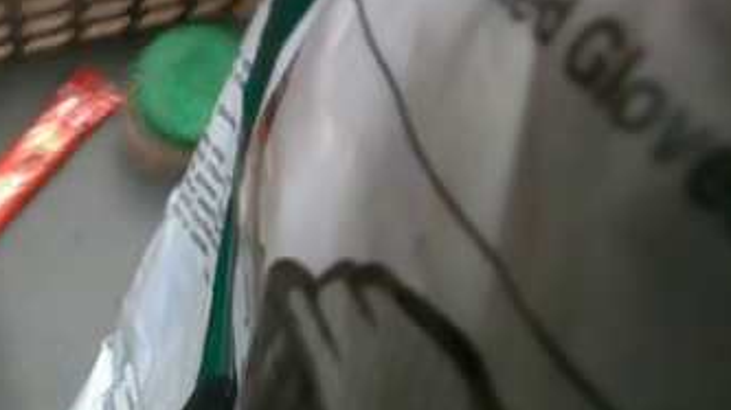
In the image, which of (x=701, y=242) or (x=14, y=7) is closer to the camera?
(x=701, y=242)

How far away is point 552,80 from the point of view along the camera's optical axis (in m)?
0.071

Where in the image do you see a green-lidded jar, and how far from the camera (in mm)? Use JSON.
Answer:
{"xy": [181, 84], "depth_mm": 368}

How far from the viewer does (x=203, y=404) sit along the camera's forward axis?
0.271 ft

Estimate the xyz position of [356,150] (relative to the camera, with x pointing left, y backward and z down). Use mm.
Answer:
(1, -91, -7)

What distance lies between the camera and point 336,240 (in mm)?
88

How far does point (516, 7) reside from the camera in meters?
0.076

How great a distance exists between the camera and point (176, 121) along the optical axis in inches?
14.34

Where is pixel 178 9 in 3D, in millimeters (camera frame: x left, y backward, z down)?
(116, -427, -122)

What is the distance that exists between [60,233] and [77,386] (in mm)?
90

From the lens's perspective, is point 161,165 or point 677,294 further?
point 161,165

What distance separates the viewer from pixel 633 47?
2.56 inches

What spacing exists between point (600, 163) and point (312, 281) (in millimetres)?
38

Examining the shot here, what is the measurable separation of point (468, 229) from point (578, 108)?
0.052ft

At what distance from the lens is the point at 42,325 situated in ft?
1.301

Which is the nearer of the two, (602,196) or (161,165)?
(602,196)

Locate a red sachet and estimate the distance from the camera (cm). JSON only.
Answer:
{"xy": [14, 178], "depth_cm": 39.2}

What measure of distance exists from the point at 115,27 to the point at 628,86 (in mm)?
404

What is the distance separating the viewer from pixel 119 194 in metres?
0.428
